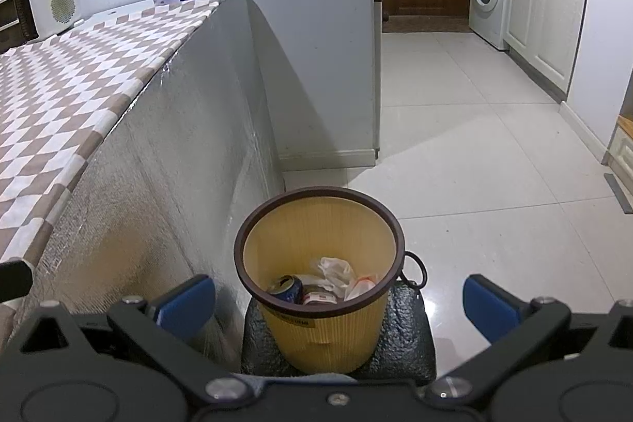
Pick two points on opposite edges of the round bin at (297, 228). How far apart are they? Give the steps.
True span: about 30.4 cm
Edges: (286, 192), (374, 349)
Span in pixels = sqrt((374 - 286)^2 + (349 - 192)^2) = 180 px
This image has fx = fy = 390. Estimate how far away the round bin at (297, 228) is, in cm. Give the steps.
Depth = focal length * true span / span in pixels = 390 * 30.4 / 180 = 65.9 cm
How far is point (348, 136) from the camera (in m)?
1.437
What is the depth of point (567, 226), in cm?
119.3
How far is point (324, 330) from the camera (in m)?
0.505
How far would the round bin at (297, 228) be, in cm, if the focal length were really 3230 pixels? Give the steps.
Depth = focal length * true span / span in pixels = 3230 * 30.4 / 180 = 545.5 cm
